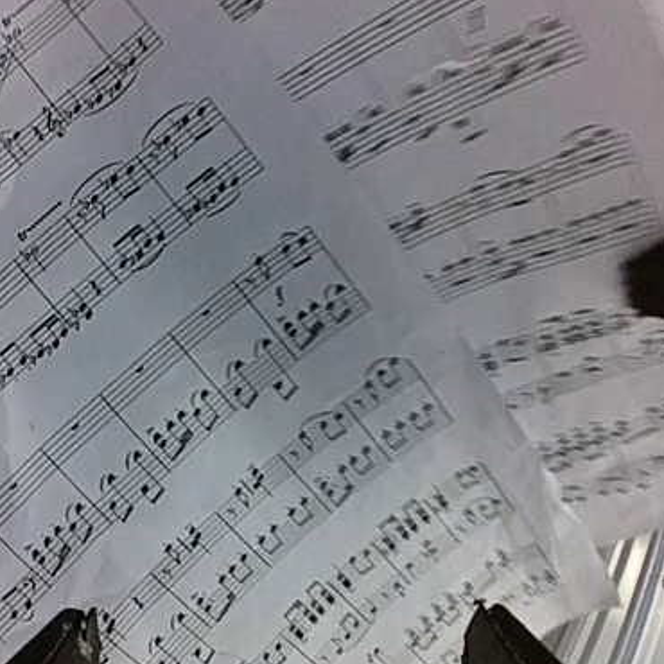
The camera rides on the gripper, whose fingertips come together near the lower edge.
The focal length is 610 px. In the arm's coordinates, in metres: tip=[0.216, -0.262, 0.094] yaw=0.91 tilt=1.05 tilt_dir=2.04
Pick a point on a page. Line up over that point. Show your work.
Page: at (79, 338)
Where the gripper would land: (107, 624)
Error right in the picture ≈ -0.020 m
Error up in the picture ≈ 0.079 m
Picture right, in the arm's axes = (cos(yaw), sin(yaw)) = (cos(0.91), sin(0.91)) = (0.614, 0.790)
Picture up, in the arm's axes = (-sin(yaw), cos(yaw)) = (-0.790, 0.614)
Move = error right * picture right + error up * picture up = -0.020 * (0.614, 0.790) + 0.079 * (-0.790, 0.614) = (-0.075, 0.033) m
Goal = tip + move = (0.216, -0.262) + (-0.075, 0.033) = (0.141, -0.229) m
Distance to move = sqrt((-0.075)^2 + 0.033^2) = 0.082 m
Lined up already (within 0.02 m)? 0.082 >= 0.02, so no
